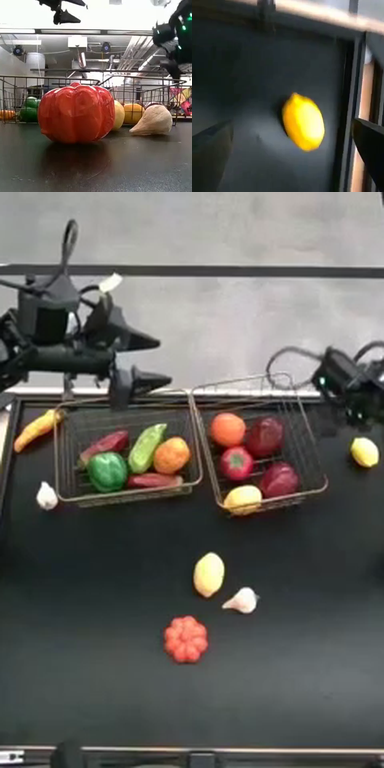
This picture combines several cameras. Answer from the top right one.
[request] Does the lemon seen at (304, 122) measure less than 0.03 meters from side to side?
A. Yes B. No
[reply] B
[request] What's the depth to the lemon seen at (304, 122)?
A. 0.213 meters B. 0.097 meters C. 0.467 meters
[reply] A
